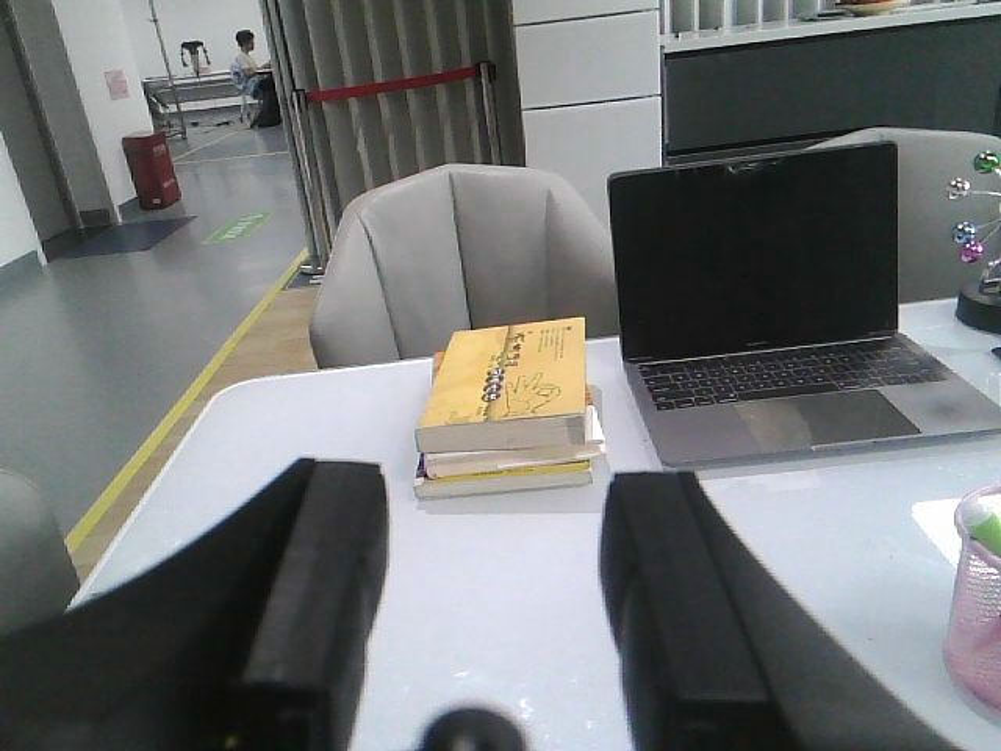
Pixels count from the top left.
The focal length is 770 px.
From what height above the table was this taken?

376 mm

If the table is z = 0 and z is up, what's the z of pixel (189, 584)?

326 mm

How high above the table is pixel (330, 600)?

318 mm

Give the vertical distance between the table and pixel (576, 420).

62 mm

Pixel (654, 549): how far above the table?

315 mm

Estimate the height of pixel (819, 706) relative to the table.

318 mm

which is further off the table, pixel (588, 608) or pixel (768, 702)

Pixel (768, 702)

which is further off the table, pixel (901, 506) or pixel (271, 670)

Pixel (271, 670)

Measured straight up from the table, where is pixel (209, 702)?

320 mm

